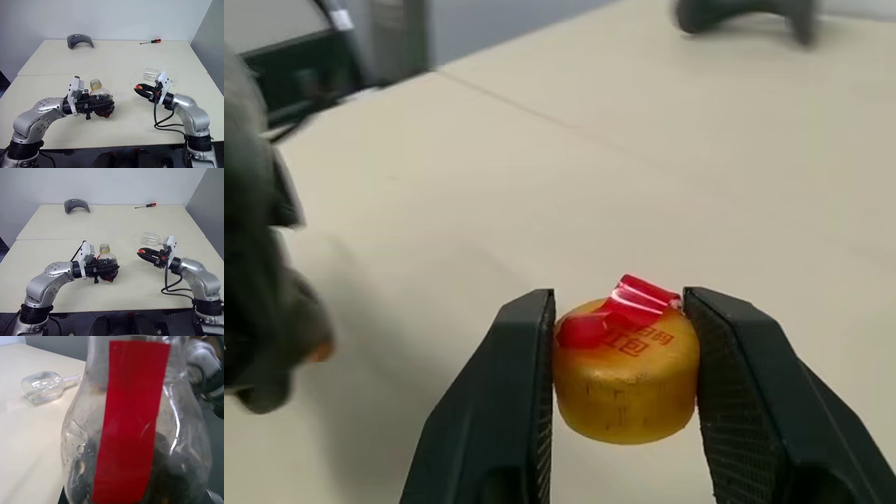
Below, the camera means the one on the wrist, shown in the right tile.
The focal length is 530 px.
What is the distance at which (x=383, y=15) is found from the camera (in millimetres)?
920

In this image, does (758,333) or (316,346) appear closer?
(758,333)

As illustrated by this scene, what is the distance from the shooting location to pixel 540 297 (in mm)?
94

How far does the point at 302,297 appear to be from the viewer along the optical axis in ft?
0.556

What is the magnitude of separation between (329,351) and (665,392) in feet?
0.477

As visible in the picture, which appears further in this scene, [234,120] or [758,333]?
[234,120]

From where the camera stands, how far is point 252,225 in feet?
0.472

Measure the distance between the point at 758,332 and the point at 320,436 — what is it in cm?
23.5

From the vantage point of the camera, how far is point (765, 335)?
7.5 cm

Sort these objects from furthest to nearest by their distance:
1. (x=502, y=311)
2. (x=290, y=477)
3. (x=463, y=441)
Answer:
(x=290, y=477)
(x=502, y=311)
(x=463, y=441)

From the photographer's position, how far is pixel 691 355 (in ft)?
0.281

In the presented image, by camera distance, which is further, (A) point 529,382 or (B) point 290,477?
(B) point 290,477

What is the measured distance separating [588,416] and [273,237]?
0.371 feet

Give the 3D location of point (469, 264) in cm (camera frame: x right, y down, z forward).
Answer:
(-5.7, 0.8, 34.0)

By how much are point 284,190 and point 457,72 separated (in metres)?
0.566

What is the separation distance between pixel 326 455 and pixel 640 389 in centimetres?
21.0

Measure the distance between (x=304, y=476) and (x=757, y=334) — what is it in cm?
22.8

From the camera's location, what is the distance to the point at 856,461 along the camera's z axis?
59 mm

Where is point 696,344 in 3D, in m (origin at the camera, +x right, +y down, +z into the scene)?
(0.023, 0.015, 0.088)

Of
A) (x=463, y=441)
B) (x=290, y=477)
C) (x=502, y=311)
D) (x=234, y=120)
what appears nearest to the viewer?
(x=463, y=441)

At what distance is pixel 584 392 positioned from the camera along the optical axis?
0.082m

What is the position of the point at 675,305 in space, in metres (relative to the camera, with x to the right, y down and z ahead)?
(0.021, 0.010, 0.095)

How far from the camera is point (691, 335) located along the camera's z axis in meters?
0.089
